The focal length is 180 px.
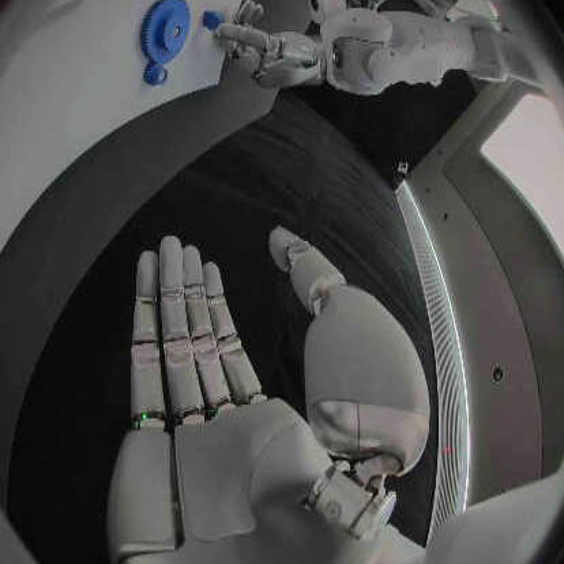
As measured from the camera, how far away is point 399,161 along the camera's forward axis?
7.925 feet

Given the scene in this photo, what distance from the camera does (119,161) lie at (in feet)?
0.508

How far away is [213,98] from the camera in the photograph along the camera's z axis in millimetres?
278

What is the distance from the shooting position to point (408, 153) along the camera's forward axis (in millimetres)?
2354

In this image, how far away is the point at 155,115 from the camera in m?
0.175

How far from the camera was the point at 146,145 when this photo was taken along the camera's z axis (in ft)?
0.621

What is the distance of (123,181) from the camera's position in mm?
180

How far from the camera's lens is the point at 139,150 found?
182 millimetres

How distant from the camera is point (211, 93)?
264 mm
